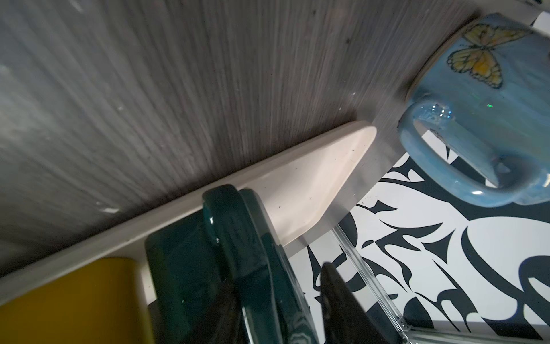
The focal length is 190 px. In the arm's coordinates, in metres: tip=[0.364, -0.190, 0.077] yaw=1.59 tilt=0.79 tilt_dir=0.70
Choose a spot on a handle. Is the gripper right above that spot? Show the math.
Handle: at (232, 231)
Spot straight below the gripper: (232, 183)
Gap right in the image ≈ -0.009 m
Gap up in the image ≈ 0.020 m, after correcting for the viewing angle (in raw pixels, the point is below the landing spot)
Image right, in the arm's axes = (cos(yaw), sin(yaw)) = (cos(1.59), sin(1.59)) = (-0.019, 1.000)
Image up, in the arm's axes = (-sin(yaw), cos(yaw)) = (-1.000, -0.019)
Move = gap right * image right + gap up * image up = -0.009 * (-0.019, 1.000) + 0.020 * (-1.000, -0.019) = (-0.020, -0.009) m
Target = tip + move = (0.364, -0.190) + (-0.020, -0.009) = (0.344, -0.199) m
Length of the move = sqrt((-0.020)^2 + (-0.009)^2) = 0.022 m
Lined up (within 0.02 m)? 0.022 >= 0.02, so no
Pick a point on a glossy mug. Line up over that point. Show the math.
Glossy mug: at (480, 91)
Spot straight below the gripper: (232, 183)
Gap right in the image ≈ 0.172 m
Gap up in the image ≈ 0.017 m
Image right, in the arm's axes = (cos(yaw), sin(yaw)) = (cos(1.59), sin(1.59)) = (-0.019, 1.000)
Image up, in the arm's axes = (-sin(yaw), cos(yaw)) = (-1.000, -0.019)
Move = gap right * image right + gap up * image up = 0.172 * (-0.019, 1.000) + 0.017 * (-1.000, -0.019) = (-0.020, 0.172) m
Target = tip + move = (0.364, -0.190) + (-0.020, 0.172) = (0.344, -0.018) m
Length of the move = sqrt((-0.020)^2 + 0.172^2) = 0.173 m
Lined up before the move (within 0.02 m)? 0.173 >= 0.02, so no
